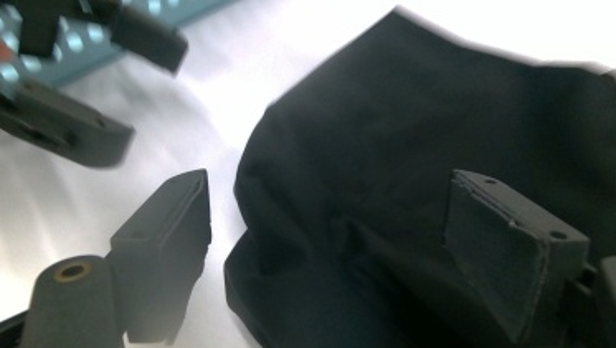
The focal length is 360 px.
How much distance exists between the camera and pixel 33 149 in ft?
0.727

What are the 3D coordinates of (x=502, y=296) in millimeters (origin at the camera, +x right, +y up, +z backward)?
(41, -26, -77)

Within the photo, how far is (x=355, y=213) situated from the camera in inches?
6.48

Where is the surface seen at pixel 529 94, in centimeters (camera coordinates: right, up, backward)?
(11.6, 4.2, -19.1)

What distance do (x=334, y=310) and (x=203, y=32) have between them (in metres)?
0.222

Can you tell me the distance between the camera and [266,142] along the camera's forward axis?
191 millimetres

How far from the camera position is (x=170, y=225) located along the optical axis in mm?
72

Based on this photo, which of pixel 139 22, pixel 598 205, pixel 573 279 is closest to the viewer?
pixel 573 279

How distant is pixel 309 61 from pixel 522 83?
4.81 inches

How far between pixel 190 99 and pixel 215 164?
5.8cm

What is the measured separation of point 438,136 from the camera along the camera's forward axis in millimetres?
185

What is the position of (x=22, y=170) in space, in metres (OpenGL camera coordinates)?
(-0.175, 0.002, -0.212)

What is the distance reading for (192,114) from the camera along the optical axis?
0.218 m

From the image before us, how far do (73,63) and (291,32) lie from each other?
0.154 metres

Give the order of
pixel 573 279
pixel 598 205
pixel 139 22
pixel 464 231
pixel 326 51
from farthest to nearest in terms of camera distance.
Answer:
pixel 326 51 > pixel 139 22 > pixel 598 205 > pixel 464 231 > pixel 573 279

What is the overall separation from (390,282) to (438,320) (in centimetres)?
2.1

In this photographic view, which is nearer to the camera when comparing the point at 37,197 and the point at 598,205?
the point at 598,205

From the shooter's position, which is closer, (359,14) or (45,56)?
(45,56)

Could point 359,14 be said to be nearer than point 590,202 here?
No

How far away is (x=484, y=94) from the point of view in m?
0.195

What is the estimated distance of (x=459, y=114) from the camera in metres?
0.190

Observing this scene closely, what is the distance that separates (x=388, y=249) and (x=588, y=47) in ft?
0.557

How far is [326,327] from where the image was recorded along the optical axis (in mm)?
139
